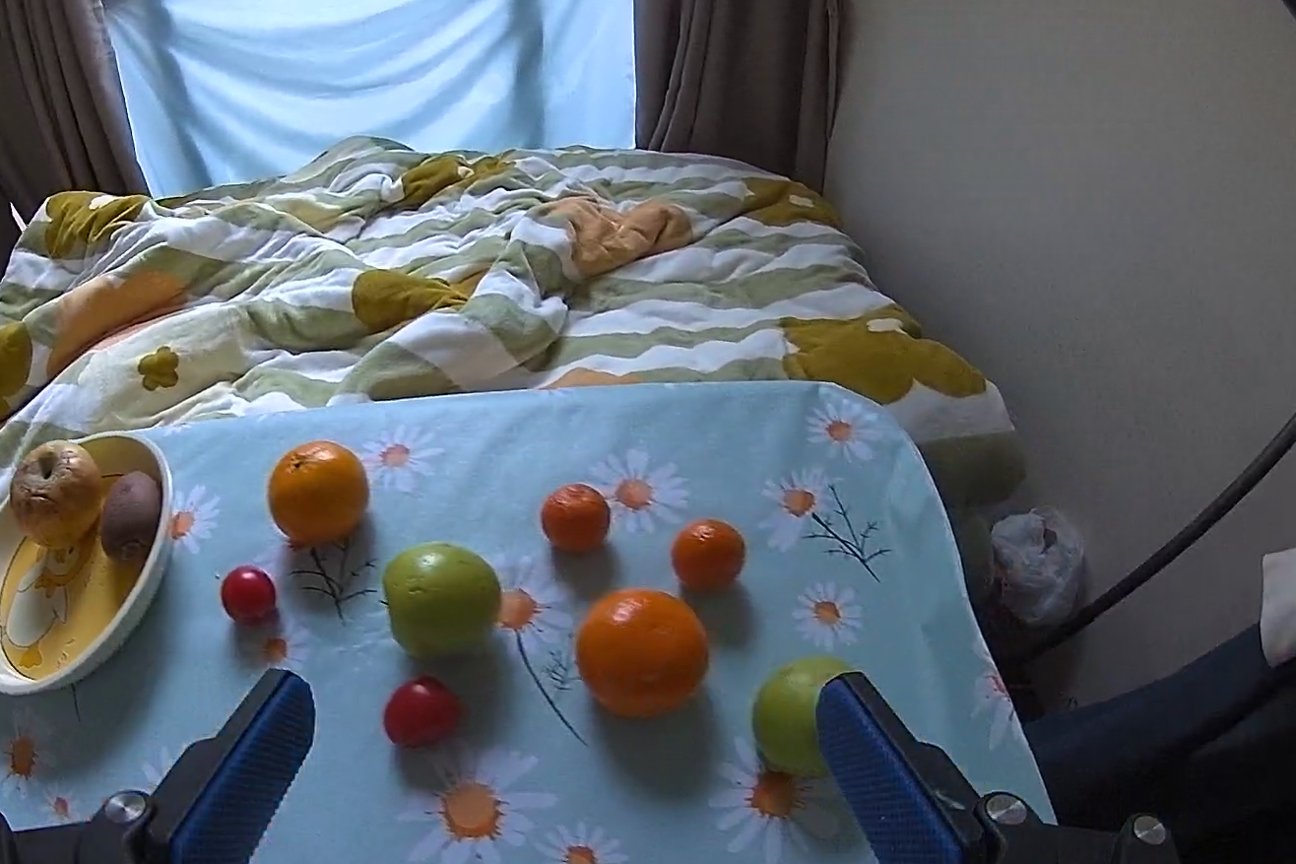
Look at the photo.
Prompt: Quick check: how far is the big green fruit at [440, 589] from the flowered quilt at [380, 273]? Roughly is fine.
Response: 63 cm

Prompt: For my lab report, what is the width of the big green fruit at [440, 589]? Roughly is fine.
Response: 5 cm

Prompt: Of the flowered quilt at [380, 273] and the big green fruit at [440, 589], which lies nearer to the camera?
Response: the big green fruit

